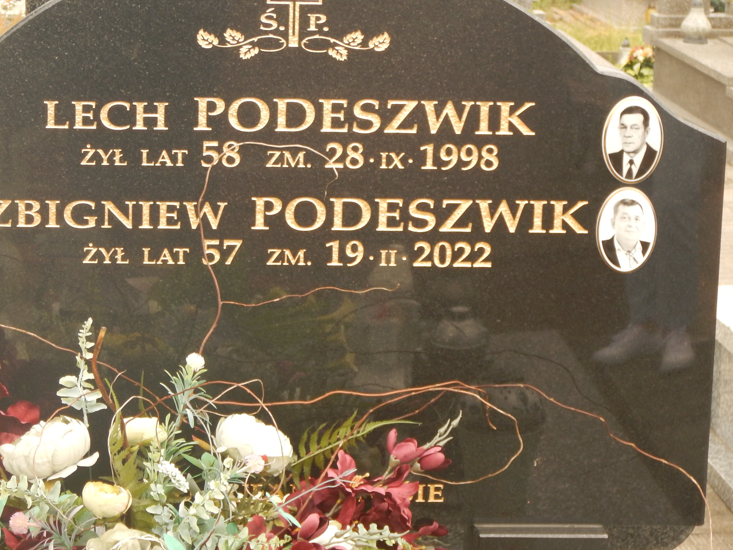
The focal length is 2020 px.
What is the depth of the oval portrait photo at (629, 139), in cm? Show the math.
Edges: (633, 95), (632, 183)
Physical size ≈ 12.7 cm
Apparent size = √((633 − 632)² + (183 − 95)²) = 88 px
Depth = focal length × physical size ÷ apparent size = 2020 × 12.7 ÷ 88 = 291.5 cm
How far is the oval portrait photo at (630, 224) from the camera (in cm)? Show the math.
Edges: (626, 187), (626, 272)
Physical size ≈ 12.4 cm
Apparent size = 272 − 187 = 85 px
Depth = focal length × physical size ÷ apparent size = 2020 × 12.4 ÷ 85 = 294.7 cm
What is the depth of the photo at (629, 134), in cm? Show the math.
Edges: (632, 96), (632, 183)
Physical size ≈ 12.6 cm
Apparent size = 183 − 96 = 87 px
Depth = focal length × physical size ÷ apparent size = 2020 × 12.6 ÷ 87 = 292.6 cm
